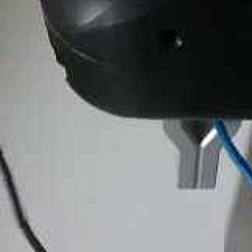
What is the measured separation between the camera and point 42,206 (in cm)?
34.3

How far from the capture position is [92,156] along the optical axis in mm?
351

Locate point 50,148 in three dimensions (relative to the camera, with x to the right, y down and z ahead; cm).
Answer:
(-5.9, 1.8, 37.6)

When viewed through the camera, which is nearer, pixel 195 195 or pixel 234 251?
pixel 234 251

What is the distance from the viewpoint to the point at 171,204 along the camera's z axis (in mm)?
294

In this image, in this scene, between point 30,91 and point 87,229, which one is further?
point 30,91

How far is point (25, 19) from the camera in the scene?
19.64 inches

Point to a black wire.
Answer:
[8, 181]

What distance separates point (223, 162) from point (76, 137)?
4.93 inches

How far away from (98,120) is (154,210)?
10.2 centimetres

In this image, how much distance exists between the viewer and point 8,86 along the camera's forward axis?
446mm

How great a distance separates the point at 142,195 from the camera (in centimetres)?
30.9

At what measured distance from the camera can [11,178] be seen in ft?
1.222

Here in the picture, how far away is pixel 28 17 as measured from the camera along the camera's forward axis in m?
0.498

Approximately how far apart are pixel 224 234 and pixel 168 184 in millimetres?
54

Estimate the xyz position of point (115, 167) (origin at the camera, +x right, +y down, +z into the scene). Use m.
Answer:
(-0.007, 0.029, 0.334)

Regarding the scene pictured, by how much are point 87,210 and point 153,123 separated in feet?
0.256
